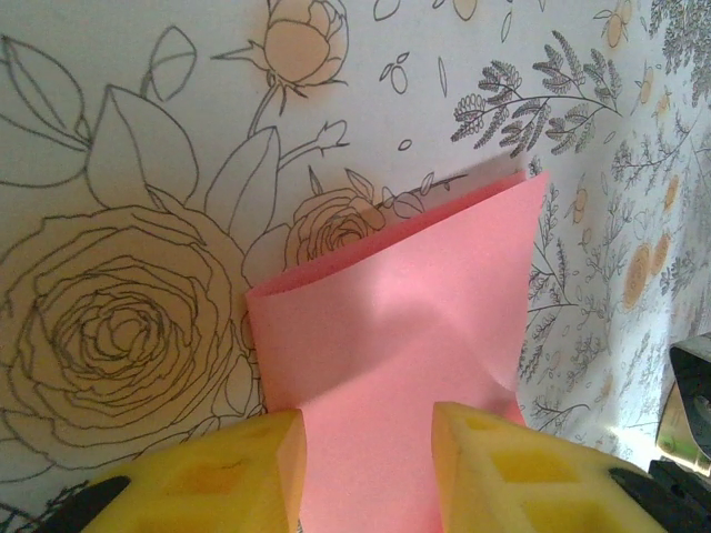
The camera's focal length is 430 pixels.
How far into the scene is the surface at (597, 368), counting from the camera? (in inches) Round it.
9 inches
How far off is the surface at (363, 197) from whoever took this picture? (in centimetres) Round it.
9 centimetres
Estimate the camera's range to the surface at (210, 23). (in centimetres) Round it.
6 centimetres
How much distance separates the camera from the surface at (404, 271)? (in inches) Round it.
4 inches
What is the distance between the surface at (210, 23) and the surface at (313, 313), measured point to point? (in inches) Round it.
2 inches
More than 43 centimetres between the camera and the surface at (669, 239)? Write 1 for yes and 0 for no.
0
